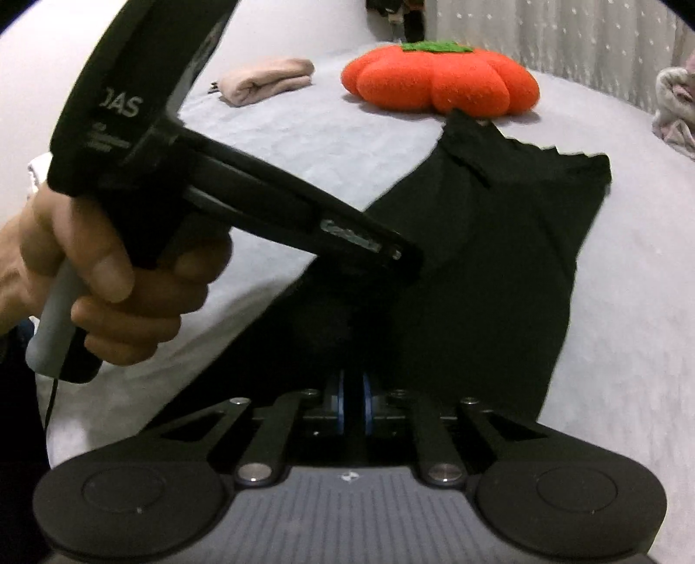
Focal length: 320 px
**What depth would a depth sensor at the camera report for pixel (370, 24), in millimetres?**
1915

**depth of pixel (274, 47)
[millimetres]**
1522

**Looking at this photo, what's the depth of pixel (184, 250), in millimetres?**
118

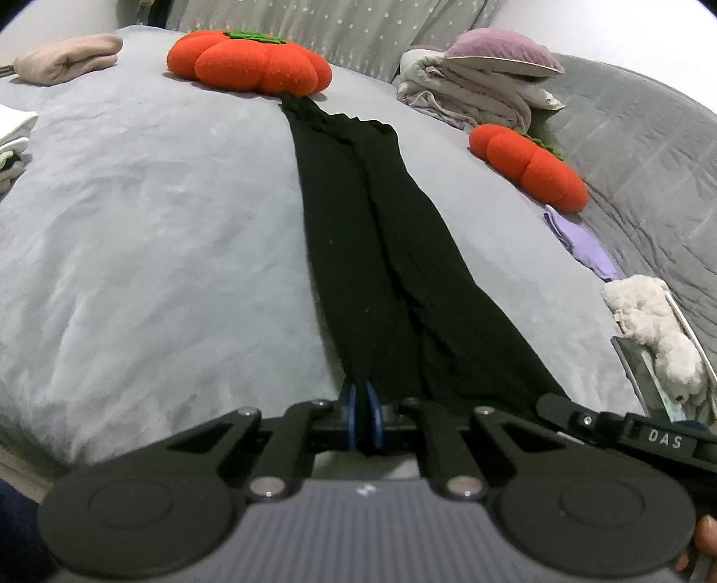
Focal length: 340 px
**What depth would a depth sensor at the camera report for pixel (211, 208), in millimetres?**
253

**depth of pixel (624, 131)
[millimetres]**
768

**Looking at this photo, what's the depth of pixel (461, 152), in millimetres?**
790

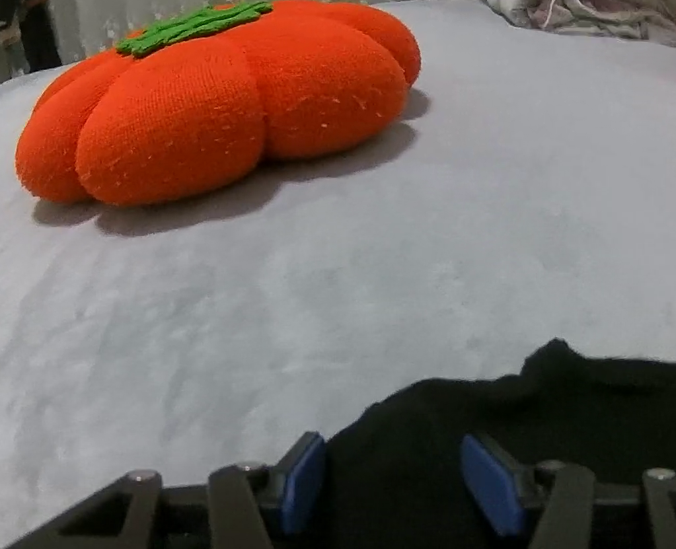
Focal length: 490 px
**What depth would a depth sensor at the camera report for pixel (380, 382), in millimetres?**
195

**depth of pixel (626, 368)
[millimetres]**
172

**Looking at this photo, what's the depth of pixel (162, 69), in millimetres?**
321

